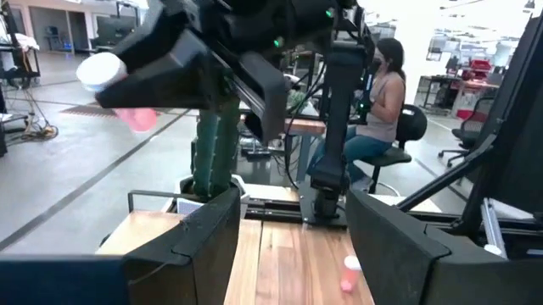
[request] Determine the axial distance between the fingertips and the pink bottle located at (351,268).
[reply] Roughly 0.281 meters.
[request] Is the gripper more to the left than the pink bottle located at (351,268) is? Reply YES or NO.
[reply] YES.
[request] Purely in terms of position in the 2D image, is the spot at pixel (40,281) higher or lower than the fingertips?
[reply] Lower.
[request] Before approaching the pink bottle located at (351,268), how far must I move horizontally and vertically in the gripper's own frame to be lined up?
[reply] 0.124 meters right / 0.290 meters down.
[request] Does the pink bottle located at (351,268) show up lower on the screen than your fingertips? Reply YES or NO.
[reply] YES.
